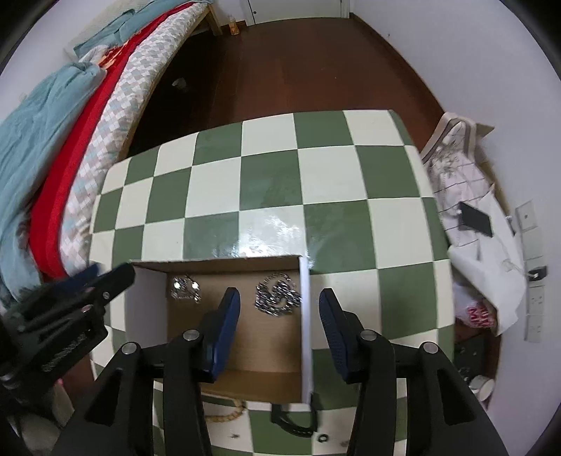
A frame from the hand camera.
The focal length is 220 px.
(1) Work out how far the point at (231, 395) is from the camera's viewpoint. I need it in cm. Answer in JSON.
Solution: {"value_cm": 13.7}
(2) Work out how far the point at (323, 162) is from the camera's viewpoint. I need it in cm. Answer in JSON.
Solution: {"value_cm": 24.7}
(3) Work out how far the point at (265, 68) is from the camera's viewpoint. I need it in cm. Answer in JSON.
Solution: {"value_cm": 92.9}
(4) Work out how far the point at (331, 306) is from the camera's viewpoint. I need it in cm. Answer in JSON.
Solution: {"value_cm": 9.5}
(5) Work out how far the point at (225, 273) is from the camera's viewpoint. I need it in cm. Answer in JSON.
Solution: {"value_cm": 22.8}
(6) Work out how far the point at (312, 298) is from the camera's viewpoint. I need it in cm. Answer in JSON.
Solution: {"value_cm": 21.1}
